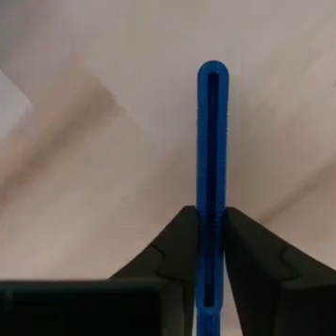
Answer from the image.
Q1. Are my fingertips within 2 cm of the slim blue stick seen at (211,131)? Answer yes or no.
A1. No

